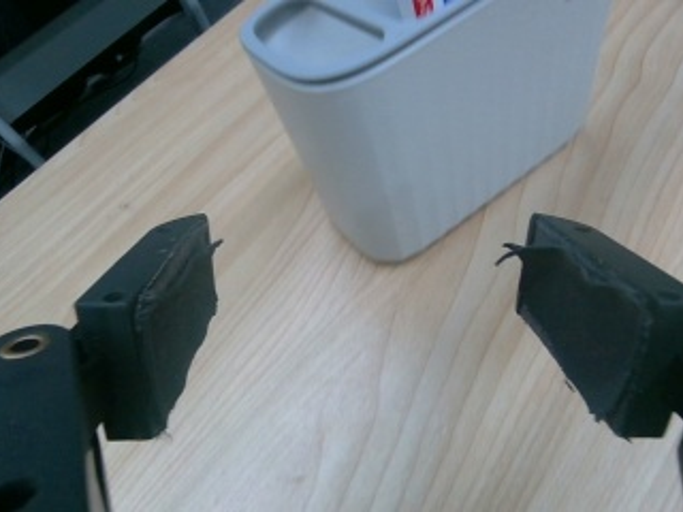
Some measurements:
| d(the surface at (x=404, y=199), the surface at (x=523, y=161)) | 8.2 cm |
| the surface at (x=515, y=156) distance from viewpoint | 22.8 cm |
| the surface at (x=329, y=289) depth | 23.7 cm |
| camera distance difference the surface at (x=523, y=161) vs the surface at (x=602, y=342) | 15.6 cm |
| distant one of the surface at (x=564, y=180), the surface at (x=404, y=199) | the surface at (x=564, y=180) |
| distance between the surface at (x=602, y=342) and the surface at (x=564, y=180) | 18.0 cm |
| camera depth of the surface at (x=342, y=229) | 21.8 cm |
